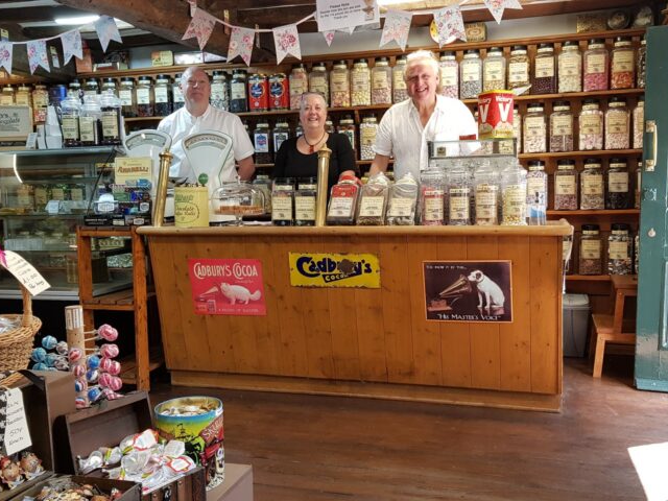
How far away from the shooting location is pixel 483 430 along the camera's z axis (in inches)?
120

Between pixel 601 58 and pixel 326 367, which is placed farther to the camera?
pixel 601 58

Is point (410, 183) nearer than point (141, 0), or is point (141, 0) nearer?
point (410, 183)

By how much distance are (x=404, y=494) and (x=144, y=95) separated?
4461mm

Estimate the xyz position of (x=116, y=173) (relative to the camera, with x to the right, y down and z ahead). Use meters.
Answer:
(-1.24, -0.44, 3.78)

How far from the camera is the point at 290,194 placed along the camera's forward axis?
3473 mm

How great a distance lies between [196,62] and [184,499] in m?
4.90

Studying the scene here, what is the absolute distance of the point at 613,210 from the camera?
15.6 ft

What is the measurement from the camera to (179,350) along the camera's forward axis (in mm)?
3829

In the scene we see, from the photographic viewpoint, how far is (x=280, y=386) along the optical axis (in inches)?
146

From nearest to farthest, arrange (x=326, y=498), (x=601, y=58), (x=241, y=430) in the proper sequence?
1. (x=326, y=498)
2. (x=241, y=430)
3. (x=601, y=58)

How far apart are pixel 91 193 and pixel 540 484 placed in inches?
115

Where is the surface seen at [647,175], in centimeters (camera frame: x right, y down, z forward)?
(169, -40, 353)

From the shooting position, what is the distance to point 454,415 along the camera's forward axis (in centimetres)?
324

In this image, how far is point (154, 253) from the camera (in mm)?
3721

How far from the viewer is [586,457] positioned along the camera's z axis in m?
2.73

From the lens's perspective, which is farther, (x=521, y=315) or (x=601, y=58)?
(x=601, y=58)

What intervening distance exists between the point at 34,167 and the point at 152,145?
0.73 meters

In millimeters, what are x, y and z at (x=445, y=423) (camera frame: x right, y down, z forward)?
(530, 823, 3142)

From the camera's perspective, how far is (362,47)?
548 cm

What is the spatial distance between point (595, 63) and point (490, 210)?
226 cm

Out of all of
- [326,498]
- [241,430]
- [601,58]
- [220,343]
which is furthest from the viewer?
[601,58]

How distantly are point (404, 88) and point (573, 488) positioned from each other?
3.45 metres
